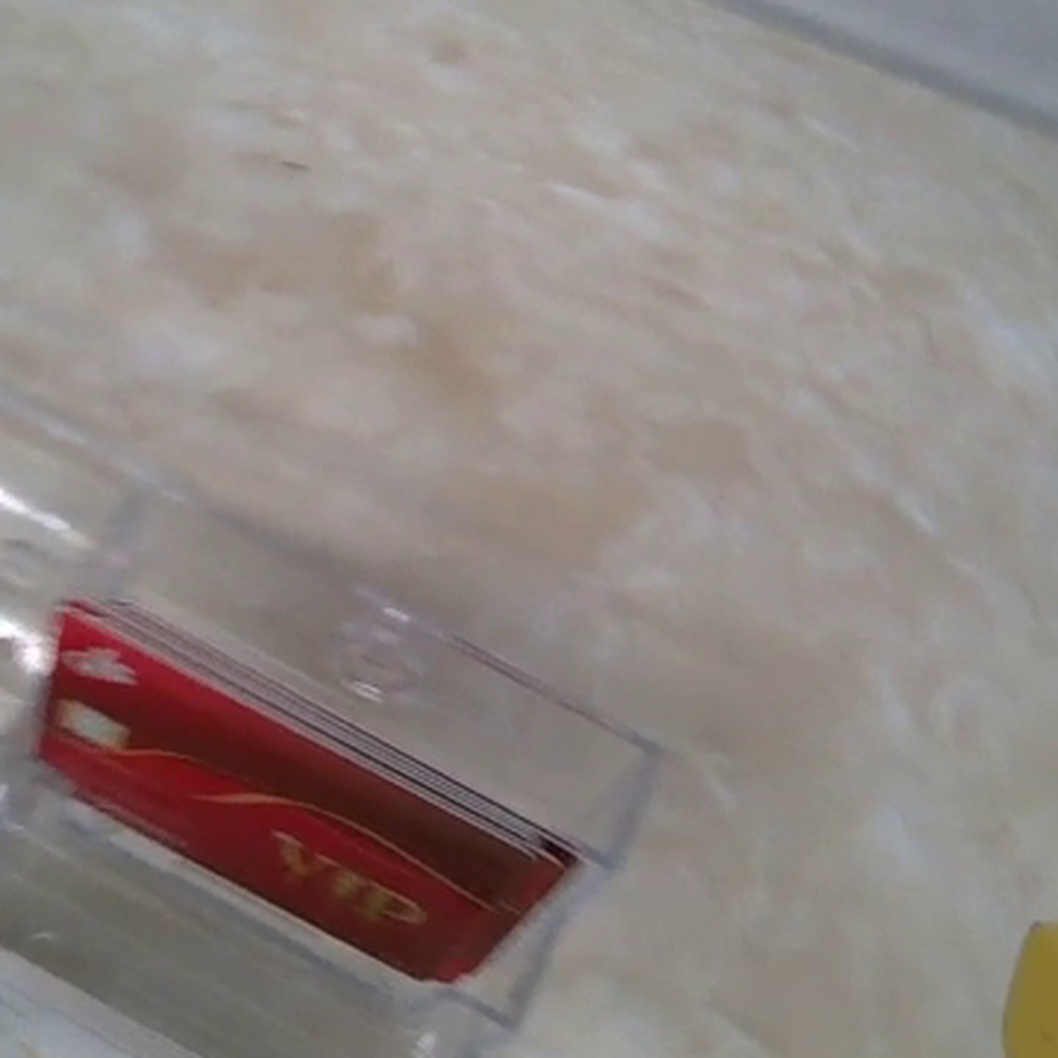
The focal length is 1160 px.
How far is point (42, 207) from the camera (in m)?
0.34
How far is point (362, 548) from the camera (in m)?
0.31
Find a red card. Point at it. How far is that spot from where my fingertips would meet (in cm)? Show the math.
Where the fingertips would meet: at (443, 984), depth ≈ 9.3 cm
Red card: at (386, 865), depth ≈ 19.5 cm
Ahead = object depth − fingertip depth = 19.5 − 9.3 = 10.2 cm
Right of the fingertips ≈ -0.9 cm
Down from the fingertips ≈ 1.8 cm
Distance = √(ahead² + right² + down²) = √(10.2² + (-0.9)² + 1.8²) = 10.4 cm
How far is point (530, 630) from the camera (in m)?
0.31
